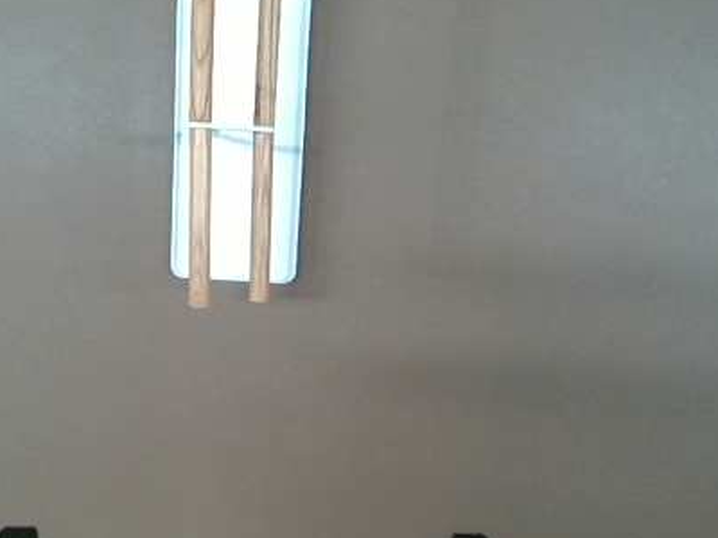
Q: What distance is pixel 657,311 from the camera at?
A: around 62.3 cm
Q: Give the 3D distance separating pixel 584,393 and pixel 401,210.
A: around 23.0 cm
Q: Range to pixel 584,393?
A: around 62.7 cm
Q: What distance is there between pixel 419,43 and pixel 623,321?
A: around 29.3 cm
